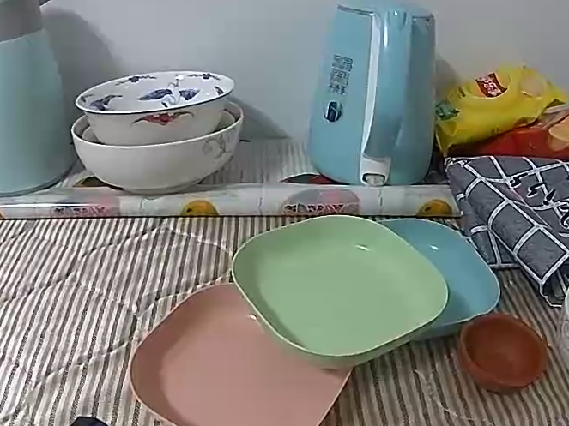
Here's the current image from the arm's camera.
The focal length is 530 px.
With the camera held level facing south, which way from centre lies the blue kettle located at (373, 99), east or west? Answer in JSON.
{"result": "west"}
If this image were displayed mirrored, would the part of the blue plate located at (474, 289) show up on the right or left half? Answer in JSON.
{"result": "left"}
